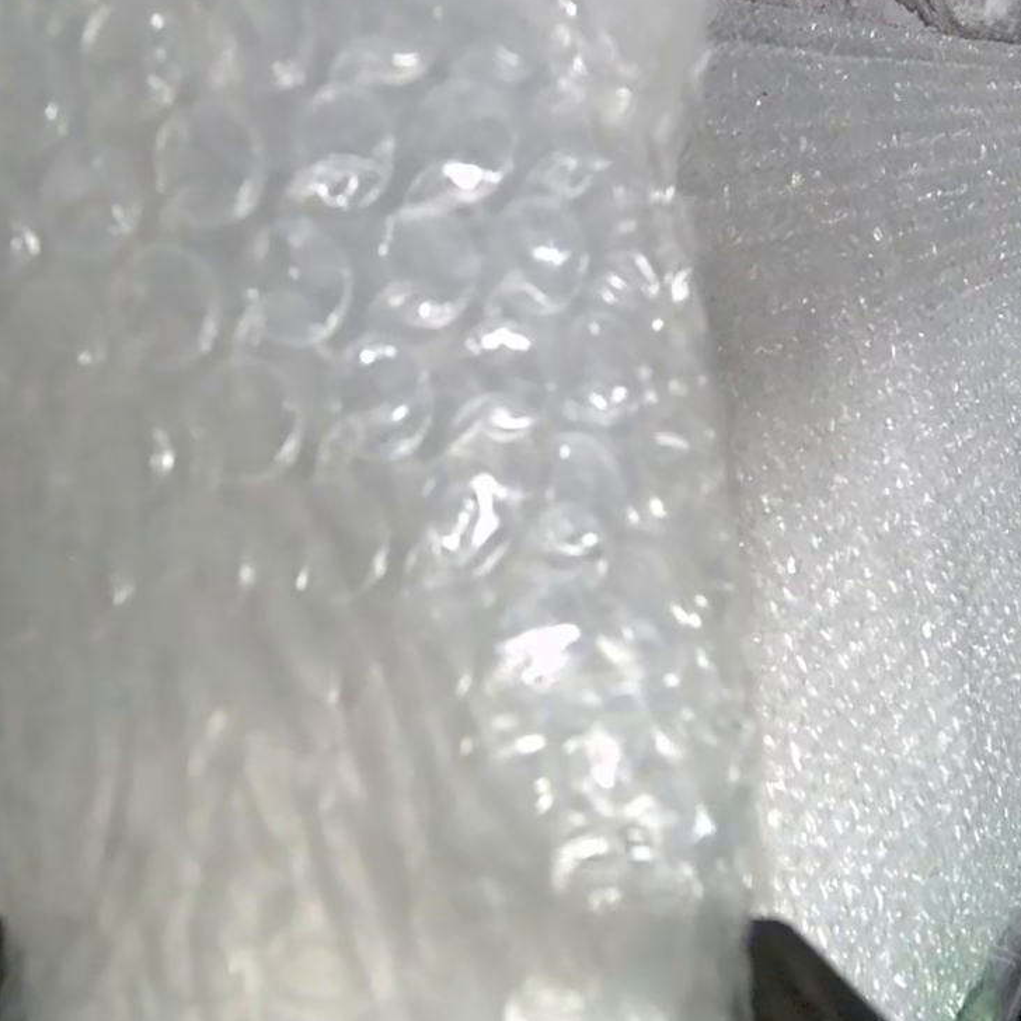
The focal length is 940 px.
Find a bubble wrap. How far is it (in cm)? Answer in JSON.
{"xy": [884, 143], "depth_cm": 31.4}
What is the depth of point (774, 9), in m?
0.276
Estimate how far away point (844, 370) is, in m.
0.291
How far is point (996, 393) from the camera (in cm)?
38.2
